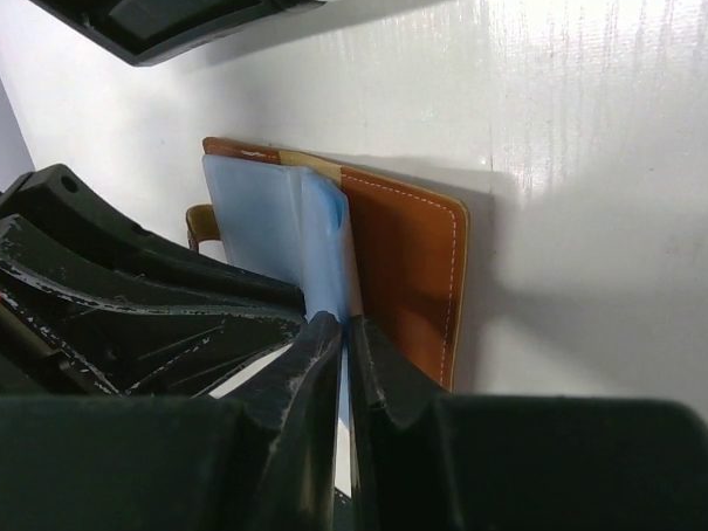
From the viewpoint of this shot, is the spot at (531, 40) under 18 centimetres away? Write 1 for yes and 0 for no.

1

What distance is the spot at (255, 208) from the camera at, in cm?

I'd estimate 22.2 centimetres.

What's the distance to the spot at (341, 331) from the camera position, in cm?

I'd estimate 13.6 centimetres.

Assess if the spot at (643, 276) is at a larger distance from the camera than the spot at (156, 48). Write 1 for yes and 0 for no.

0

What's the camera's distance to the spot at (1, 301), in cm?

Roughly 15.3 centimetres from the viewpoint.

From where this photo was taken, how far away is the spot at (70, 263), in cm?

The depth is 16.2 centimetres.

